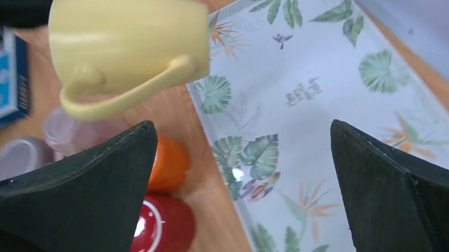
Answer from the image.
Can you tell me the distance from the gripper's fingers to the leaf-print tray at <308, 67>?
approx 338 millimetres
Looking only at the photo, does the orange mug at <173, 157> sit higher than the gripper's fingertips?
No.
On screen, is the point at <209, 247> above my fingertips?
No.
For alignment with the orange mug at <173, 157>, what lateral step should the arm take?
91 millimetres left to line up with the orange mug at <173, 157>.
